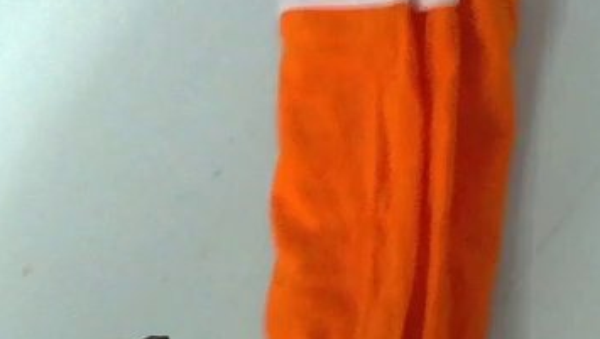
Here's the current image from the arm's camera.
If I'm looking through this camera, how far away is the spot at 12,171?
=> 46.7 centimeters
If I'm looking through this camera, how far away is the spot at 594,221?
=> 26.4 centimeters
If I'm looking through this camera, how far away is the spot at 450,69?
=> 27.4 centimeters
